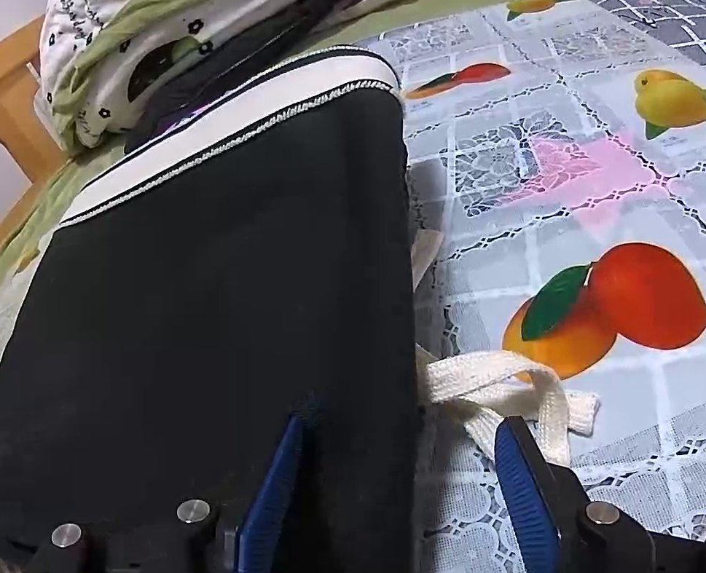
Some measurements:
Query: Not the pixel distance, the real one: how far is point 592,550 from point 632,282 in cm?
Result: 12.3 centimeters.
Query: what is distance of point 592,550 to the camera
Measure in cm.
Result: 6.0 centimeters.
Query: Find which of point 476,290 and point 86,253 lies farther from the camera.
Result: Point 86,253.
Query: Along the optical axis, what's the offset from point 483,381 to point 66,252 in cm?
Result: 14.2 centimeters.
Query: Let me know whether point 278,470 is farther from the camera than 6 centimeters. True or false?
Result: True.
